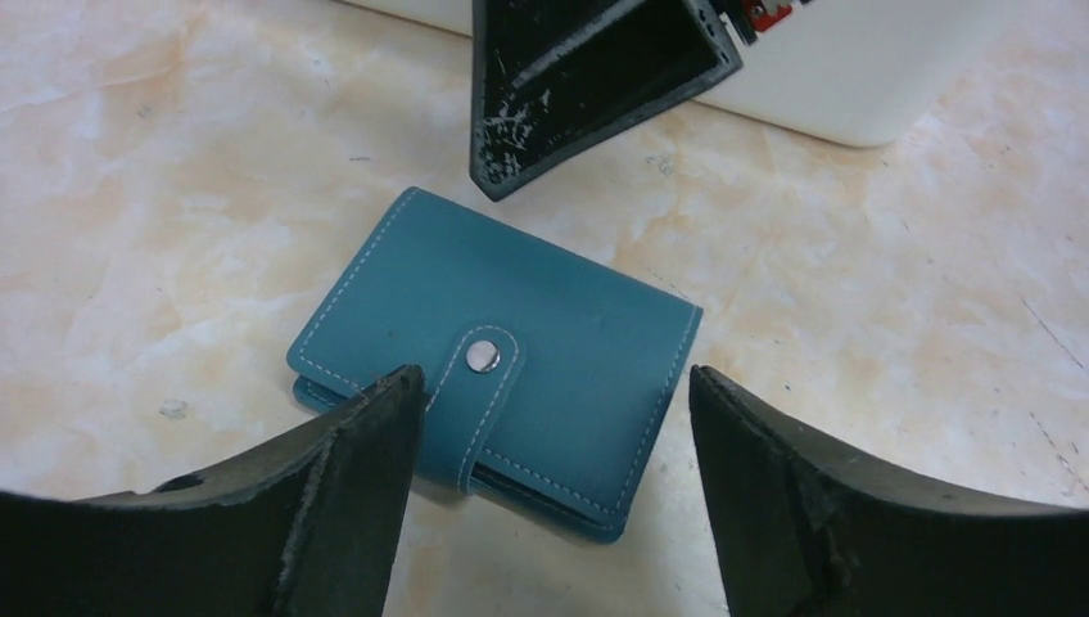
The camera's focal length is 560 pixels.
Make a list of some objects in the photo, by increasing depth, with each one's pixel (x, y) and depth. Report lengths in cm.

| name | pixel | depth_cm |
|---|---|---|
| teal leather wallet | [551, 373] | 15.7 |
| white plastic box | [848, 72] | 21.6 |

